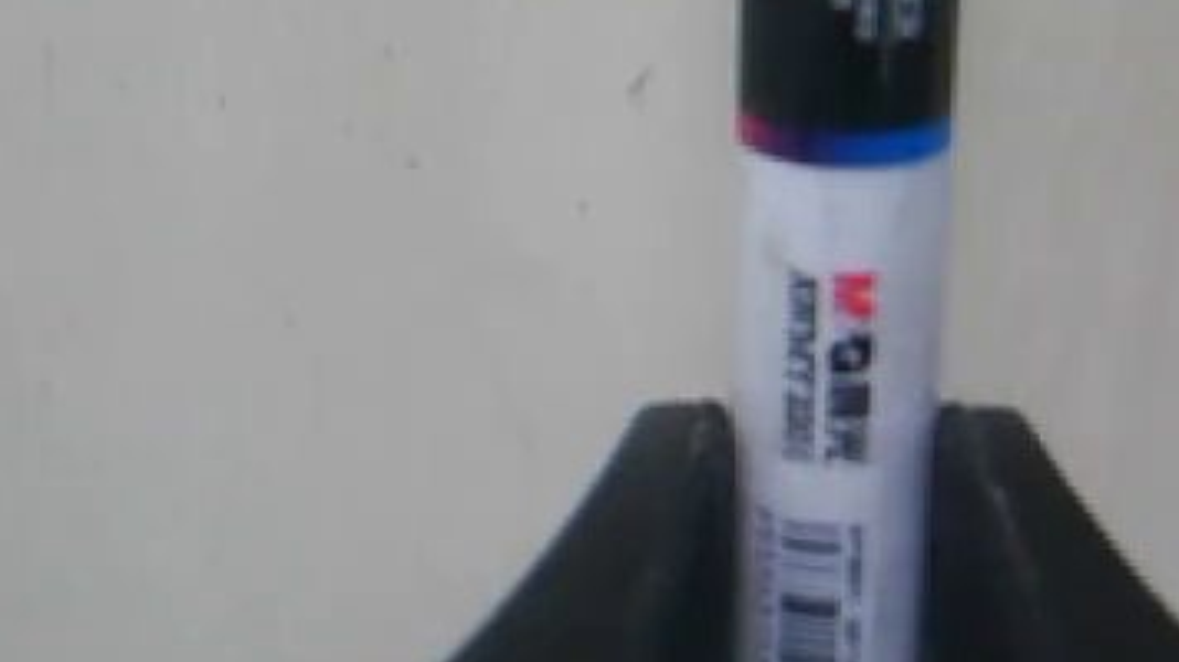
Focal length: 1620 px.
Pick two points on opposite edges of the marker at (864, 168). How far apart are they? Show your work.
Physical size ≈ 1.3 cm
Edges: (748, 165), (950, 171)
Size in pixels = √((950 - 748)² + (171 - 165)²) = 202 px
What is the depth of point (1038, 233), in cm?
16.0
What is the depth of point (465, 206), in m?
0.18
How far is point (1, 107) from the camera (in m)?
0.19
